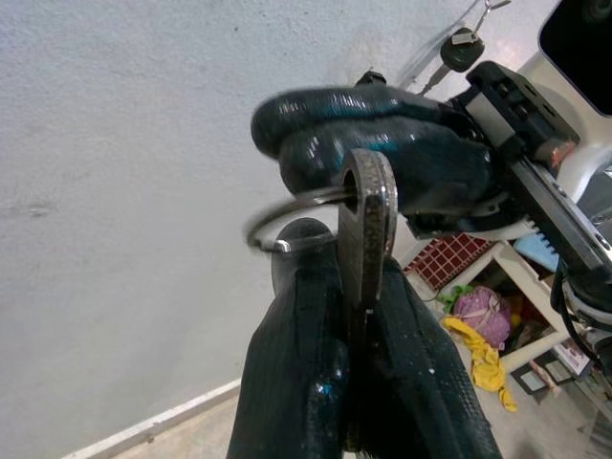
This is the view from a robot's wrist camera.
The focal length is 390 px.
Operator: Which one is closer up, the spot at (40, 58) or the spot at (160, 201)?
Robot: the spot at (40, 58)
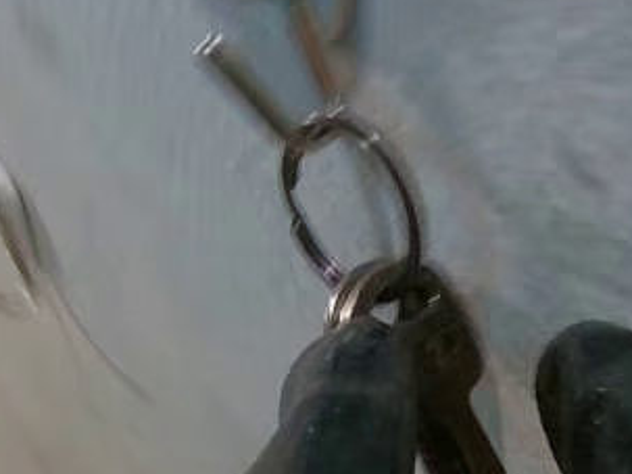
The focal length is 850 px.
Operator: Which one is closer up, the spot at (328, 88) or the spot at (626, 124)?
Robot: the spot at (626, 124)
